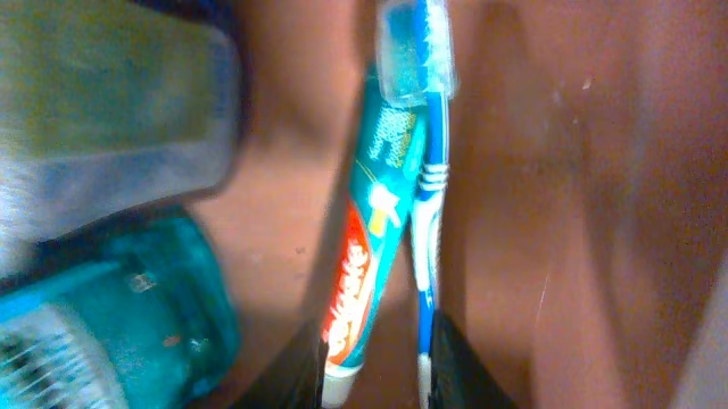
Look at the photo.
Is the toothpaste tube near (393, 128) farther from the gripper's fingertips than 5 centimeters, taking the shortest straight path?
A. Yes
B. No
A

Is the toothpaste tube near (393, 128) located up or down from the teal Listerine bottle near (120, 340), as seen in the picture?
A. down
B. up
B

Does the teal Listerine bottle near (120, 340) have to shift right to be in line with the gripper, which stays put?
A. Yes
B. No
A

